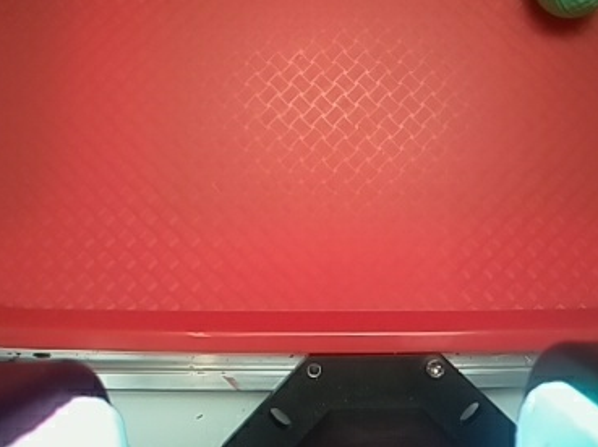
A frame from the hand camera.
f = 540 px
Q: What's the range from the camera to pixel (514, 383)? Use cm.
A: 27.8
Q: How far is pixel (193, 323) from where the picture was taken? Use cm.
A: 28.2
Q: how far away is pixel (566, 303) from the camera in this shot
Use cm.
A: 28.3
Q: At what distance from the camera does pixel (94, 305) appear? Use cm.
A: 29.0
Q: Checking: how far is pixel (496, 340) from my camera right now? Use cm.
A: 26.9
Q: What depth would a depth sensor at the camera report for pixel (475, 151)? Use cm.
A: 28.8
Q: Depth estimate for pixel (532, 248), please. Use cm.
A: 28.5
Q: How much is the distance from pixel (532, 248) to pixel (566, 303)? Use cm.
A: 3.4
